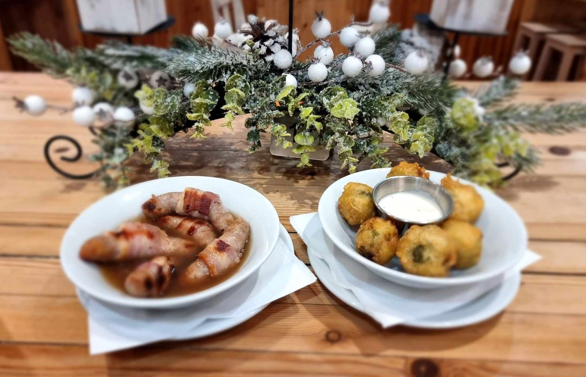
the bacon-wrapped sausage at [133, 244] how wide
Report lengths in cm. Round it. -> 3
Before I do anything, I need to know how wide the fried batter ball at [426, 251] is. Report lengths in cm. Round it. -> 5
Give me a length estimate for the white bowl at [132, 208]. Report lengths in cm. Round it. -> 18
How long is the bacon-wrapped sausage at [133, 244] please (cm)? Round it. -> 9
